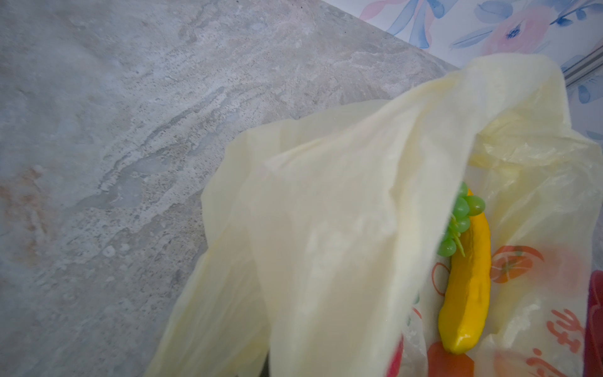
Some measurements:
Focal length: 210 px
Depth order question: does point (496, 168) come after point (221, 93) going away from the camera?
yep
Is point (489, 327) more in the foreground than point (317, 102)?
yep
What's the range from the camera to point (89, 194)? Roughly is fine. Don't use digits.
one hundred thirty-two millimetres
